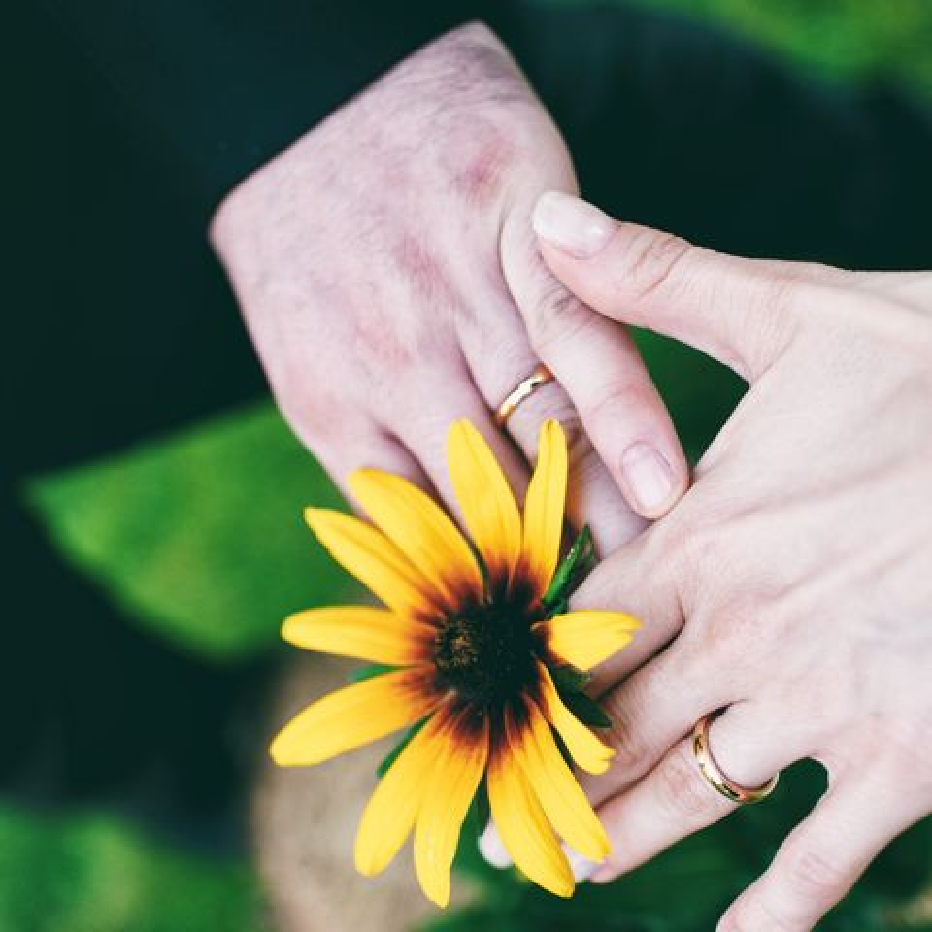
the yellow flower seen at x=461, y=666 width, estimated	90mm
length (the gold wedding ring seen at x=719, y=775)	19mm
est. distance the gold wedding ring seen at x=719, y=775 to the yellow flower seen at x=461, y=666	56mm
